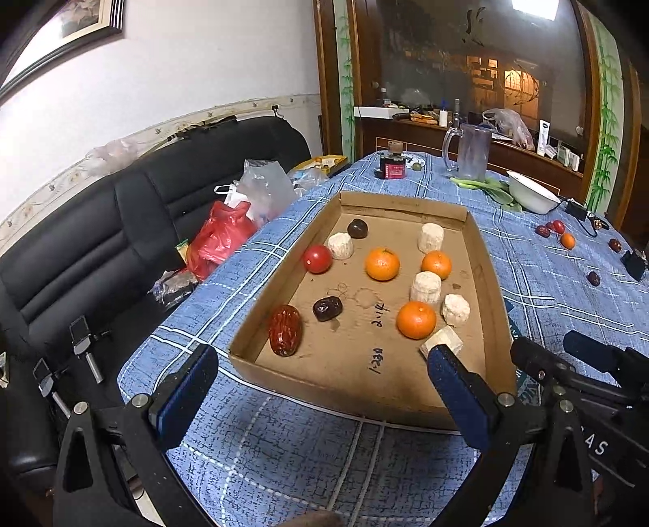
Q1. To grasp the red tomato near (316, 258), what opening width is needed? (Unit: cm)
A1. 3.1cm

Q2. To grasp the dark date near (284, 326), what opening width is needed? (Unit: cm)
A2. 2.7cm

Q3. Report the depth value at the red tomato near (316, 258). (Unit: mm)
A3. 262mm

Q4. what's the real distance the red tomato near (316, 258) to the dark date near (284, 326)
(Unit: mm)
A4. 94mm

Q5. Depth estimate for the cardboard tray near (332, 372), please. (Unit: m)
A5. 0.182m

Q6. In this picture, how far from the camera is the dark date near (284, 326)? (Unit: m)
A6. 0.191m

